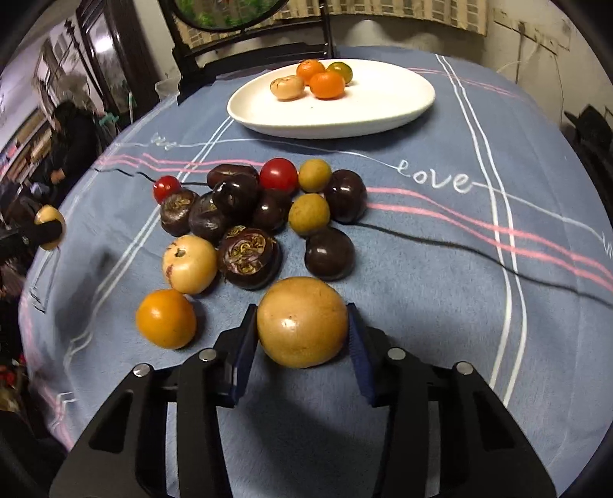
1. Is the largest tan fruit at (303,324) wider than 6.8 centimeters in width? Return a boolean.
False
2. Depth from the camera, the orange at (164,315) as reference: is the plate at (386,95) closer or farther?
Farther
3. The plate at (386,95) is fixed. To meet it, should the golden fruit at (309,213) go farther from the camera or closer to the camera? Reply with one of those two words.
Farther
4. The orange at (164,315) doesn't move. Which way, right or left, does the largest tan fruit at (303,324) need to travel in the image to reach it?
Left
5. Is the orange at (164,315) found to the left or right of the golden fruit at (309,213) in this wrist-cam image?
Left
